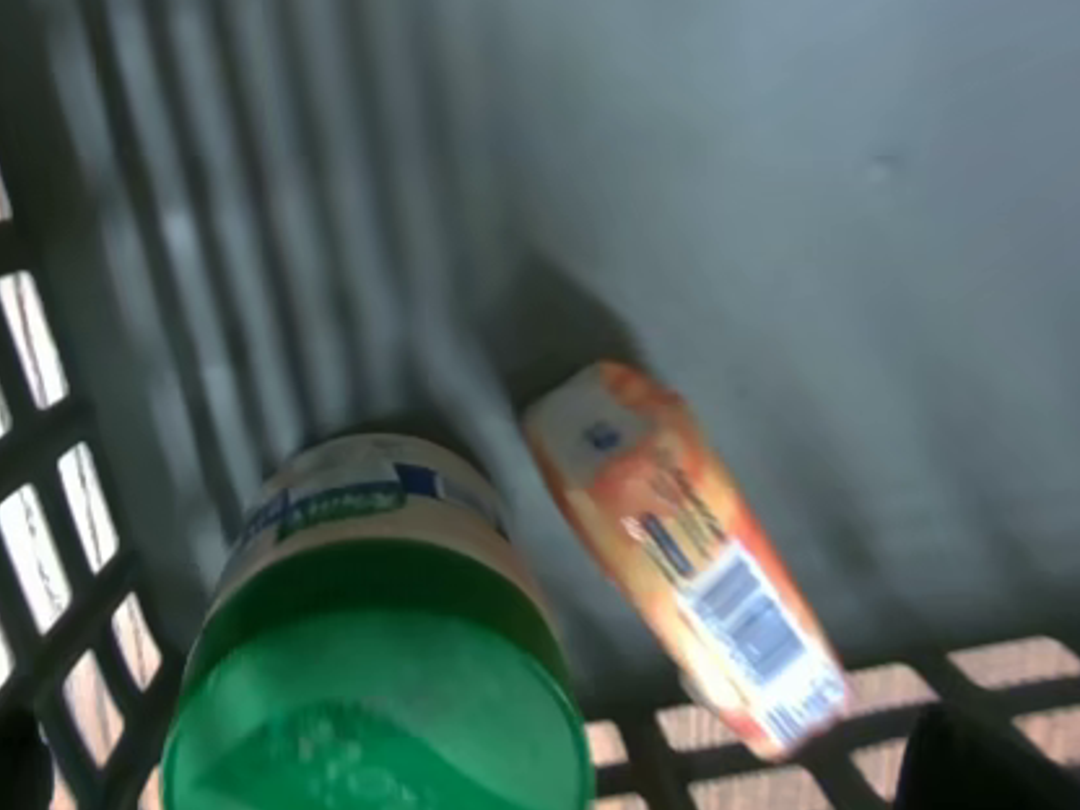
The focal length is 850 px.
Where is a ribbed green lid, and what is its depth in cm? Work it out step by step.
Pixel: (380, 780)
Endpoints: (171, 734), (579, 729)
Span in pixels = √((579 - 171)² + (734 - 729)²) = 408 px
Actual span ≈ 5.9 cm
Distance from the camera = focal length × actual span / span in pixels = 850 × 5.9 / 408 = 12.3 cm
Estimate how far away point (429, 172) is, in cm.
17.6
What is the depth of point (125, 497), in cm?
18.6
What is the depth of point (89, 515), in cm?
17.8
